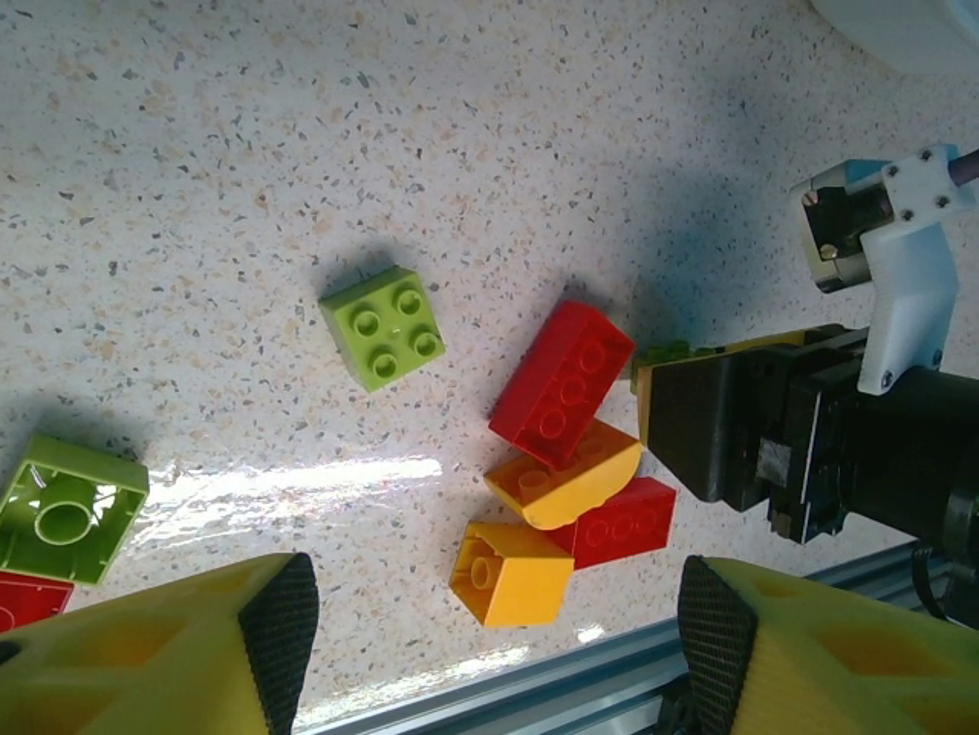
Suppose the larger light green plastic brick at (383, 325) gets packed so it sits right over the red lego at (578, 352). In the photo, does the larger light green plastic brick at (383, 325) move left or right? Format: JSON
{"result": "right"}
If the red lego at (578, 352) and the green lego at (72, 498) were both pushed rightward across the camera's view, which of the red lego at (578, 352) or the green lego at (72, 498) would be in the lead? Format: JSON
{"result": "the red lego"}
Pushing the green lego at (72, 498) rightward: does that bring it nearer the image centre? Format: JSON
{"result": "yes"}
